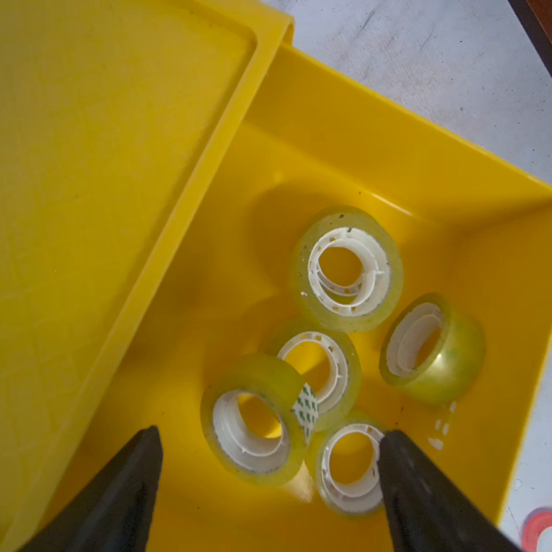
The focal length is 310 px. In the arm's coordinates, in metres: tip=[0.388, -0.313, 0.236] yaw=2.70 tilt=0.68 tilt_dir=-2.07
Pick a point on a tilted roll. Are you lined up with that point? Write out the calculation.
Tilted roll: at (253, 420)
Where the gripper would land if lowered vertically: (271, 426)
Gap right in the picture ≈ -0.008 m
Gap up in the picture ≈ -0.005 m
Picture right, in the arm's axes = (cos(yaw), sin(yaw)) = (cos(2.70), sin(2.70)) = (-0.904, 0.427)
Picture up, in the arm's axes = (-sin(yaw), cos(yaw)) = (-0.427, -0.904)
Move = gap right · picture right + gap up · picture up = -0.008 · (-0.904, 0.427) + (-0.005) · (-0.427, -0.904) = (0.009, 0.001) m
Goal = tip + move = (0.388, -0.313) + (0.009, 0.001) = (0.397, -0.312) m
Distance to move = √(0.009² + 0.001²) = 0.009 m
Lined up (within 0.02 m)? 0.009 < 0.02, so yes
